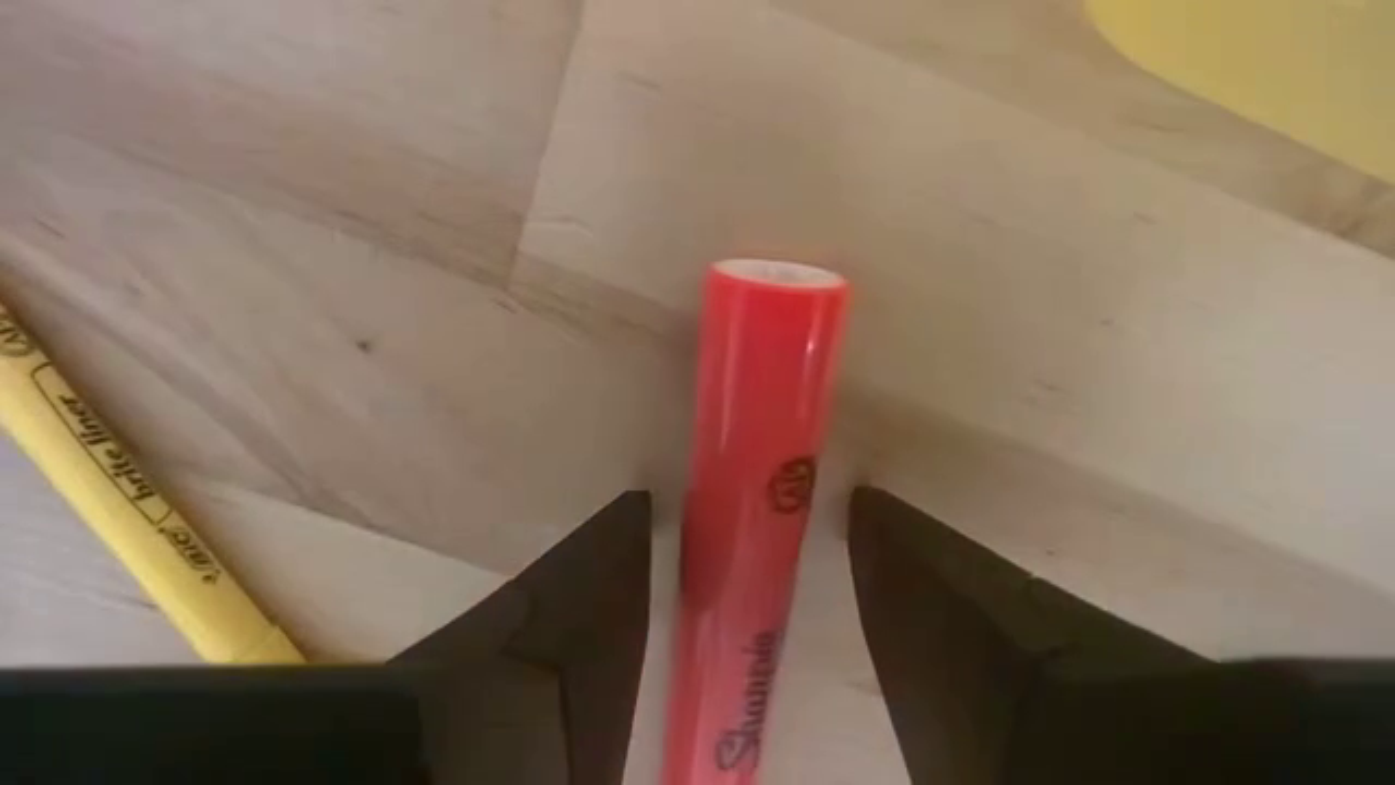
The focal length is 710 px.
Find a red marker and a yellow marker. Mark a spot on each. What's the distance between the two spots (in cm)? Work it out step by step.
Red marker: pixel (763, 415), depth: about 8.8 cm
Yellow marker: pixel (120, 491), depth: about 10.7 cm
Gap across the image: about 9.7 cm
Depth gap = 10.7 - 8.8 = 1.9 cm
Distance = sqrt(gap across the image^2 + depth gap^2) = sqrt(9.7^2 + 1.9^2) = 9.9 cm
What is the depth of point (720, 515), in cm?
9.4
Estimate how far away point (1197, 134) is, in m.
0.091
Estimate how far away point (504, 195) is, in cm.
9.7
